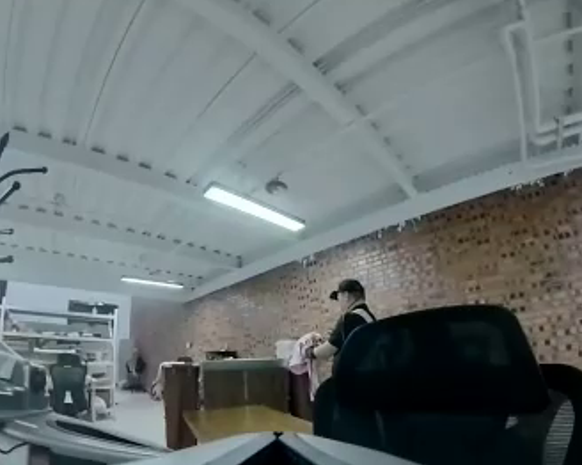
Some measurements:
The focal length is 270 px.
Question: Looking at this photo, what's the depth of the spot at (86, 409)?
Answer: 2.45 metres.

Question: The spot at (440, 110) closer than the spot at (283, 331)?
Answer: Yes.

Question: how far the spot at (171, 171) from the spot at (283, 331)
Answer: 2.42 metres.

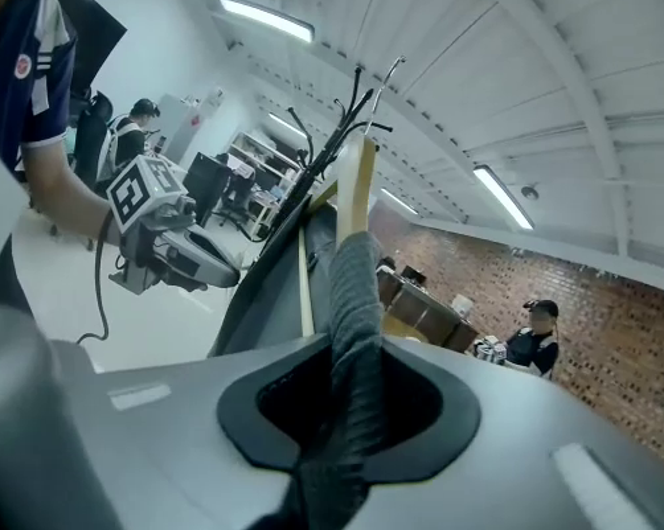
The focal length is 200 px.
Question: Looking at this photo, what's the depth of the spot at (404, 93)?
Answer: 1.66 metres.

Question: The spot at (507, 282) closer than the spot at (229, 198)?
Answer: Yes.

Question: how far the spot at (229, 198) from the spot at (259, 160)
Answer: 1.46 metres.

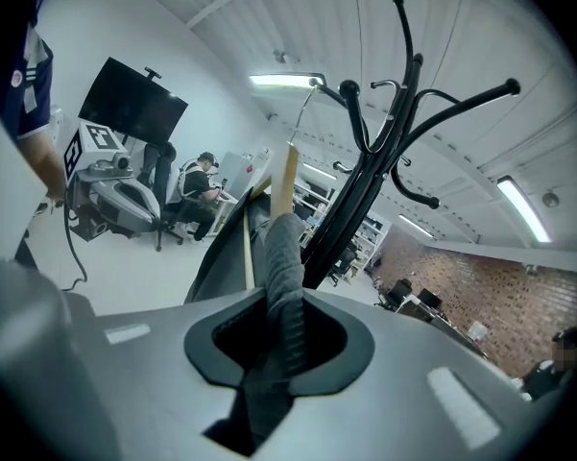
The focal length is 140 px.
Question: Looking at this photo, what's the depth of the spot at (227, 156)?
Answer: 2.70 metres.

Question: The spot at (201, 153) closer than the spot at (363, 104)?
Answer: No.

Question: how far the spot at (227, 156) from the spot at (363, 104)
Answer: 2.66 metres.

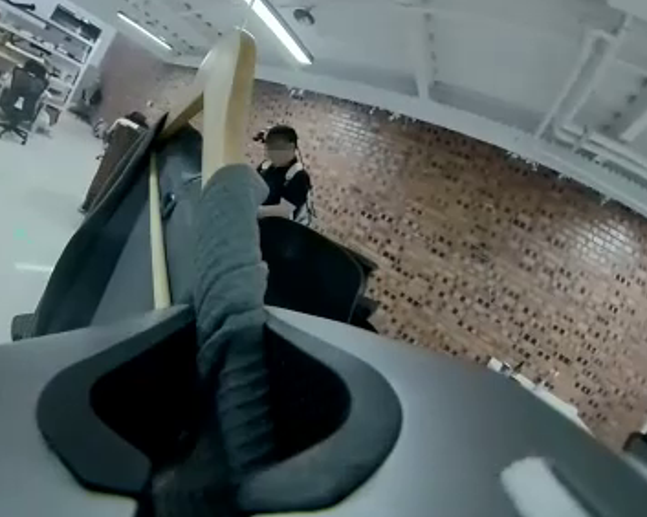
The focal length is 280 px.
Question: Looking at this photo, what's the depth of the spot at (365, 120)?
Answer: 2.83 metres.

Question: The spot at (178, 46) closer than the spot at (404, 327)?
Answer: No.

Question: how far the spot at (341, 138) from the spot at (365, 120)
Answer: 0.33 metres.

